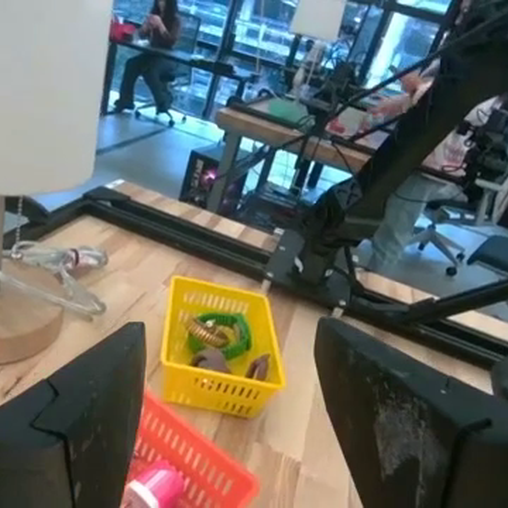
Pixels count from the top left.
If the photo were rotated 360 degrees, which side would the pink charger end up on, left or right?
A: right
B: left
B: left
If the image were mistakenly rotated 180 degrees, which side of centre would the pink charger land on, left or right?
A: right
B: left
A: right
